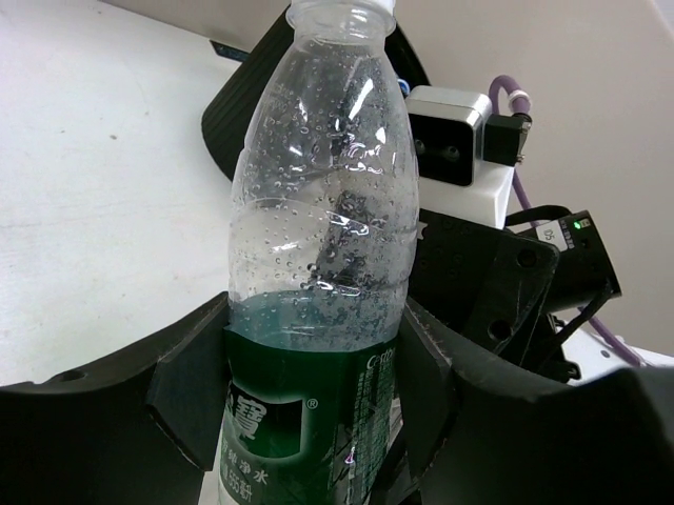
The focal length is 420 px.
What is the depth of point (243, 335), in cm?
11.7
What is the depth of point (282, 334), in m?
0.111
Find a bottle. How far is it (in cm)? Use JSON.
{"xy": [326, 194], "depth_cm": 11.1}
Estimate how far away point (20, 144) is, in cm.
38.3
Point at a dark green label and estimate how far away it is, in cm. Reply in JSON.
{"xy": [305, 431], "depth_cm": 11.2}
